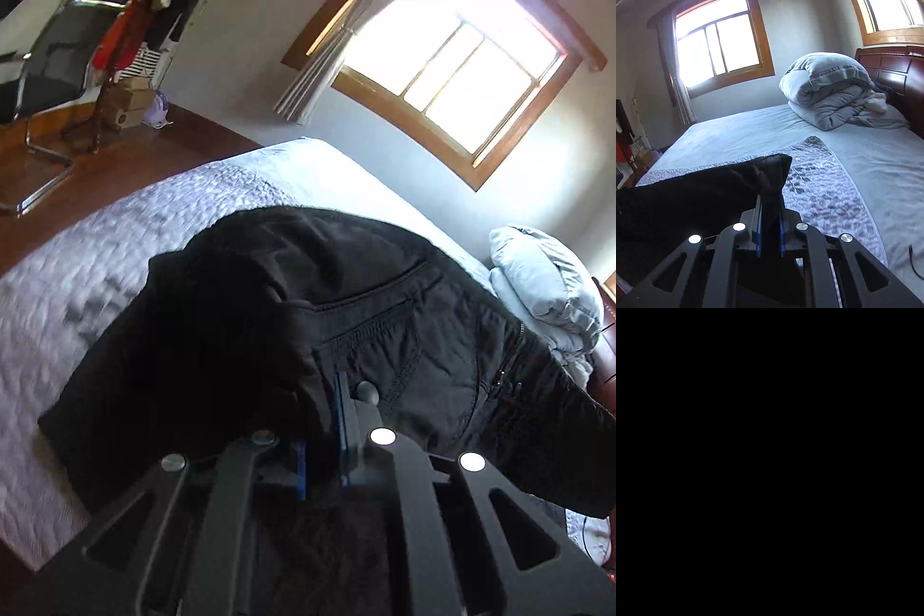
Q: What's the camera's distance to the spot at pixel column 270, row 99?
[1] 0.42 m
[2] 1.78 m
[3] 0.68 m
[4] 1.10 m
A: 2
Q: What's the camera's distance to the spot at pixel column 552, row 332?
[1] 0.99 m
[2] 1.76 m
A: 1
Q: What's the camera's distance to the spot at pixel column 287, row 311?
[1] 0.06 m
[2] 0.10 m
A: 2
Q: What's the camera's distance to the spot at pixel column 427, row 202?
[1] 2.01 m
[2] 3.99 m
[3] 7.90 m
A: 1
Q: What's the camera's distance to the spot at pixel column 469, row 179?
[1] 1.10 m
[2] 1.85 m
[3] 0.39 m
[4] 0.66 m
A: 2
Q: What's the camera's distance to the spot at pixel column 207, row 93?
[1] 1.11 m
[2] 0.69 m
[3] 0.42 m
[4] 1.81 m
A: 4
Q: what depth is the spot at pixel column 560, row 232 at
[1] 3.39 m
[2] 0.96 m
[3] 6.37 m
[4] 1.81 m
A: 4
